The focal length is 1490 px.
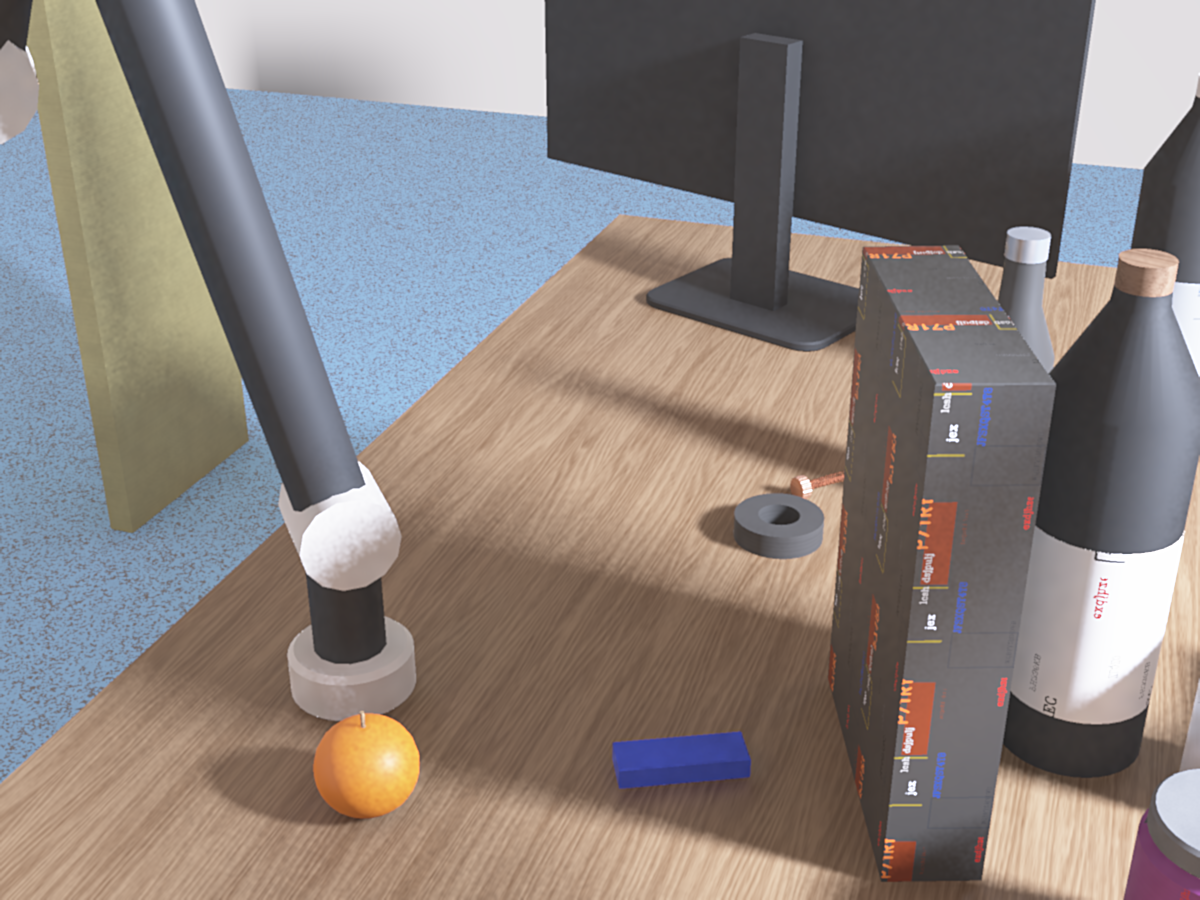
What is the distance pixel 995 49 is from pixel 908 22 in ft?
0.290

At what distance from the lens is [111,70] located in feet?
8.754

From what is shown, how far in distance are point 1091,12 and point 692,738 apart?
729 mm

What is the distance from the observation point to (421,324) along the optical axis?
3.916 m

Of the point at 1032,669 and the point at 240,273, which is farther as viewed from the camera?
the point at 1032,669

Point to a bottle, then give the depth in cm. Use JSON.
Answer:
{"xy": [1107, 530], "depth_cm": 81.5}

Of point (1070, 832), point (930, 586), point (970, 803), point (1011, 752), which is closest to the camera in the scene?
point (930, 586)

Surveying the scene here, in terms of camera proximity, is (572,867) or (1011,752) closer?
(572,867)

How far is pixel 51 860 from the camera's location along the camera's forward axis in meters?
0.830

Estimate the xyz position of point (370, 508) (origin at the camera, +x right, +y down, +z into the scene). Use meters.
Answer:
(-0.136, 0.035, 0.882)

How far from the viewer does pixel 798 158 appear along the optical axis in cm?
147.9

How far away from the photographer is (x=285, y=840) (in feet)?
2.768

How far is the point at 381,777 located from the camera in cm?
83.2

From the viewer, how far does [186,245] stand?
296.7 centimetres

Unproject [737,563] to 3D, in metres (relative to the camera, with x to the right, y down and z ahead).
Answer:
(0.102, 0.084, 1.110)

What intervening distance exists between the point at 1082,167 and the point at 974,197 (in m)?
4.109

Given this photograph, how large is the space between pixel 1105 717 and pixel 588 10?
3.273 ft

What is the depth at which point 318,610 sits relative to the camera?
0.923 metres
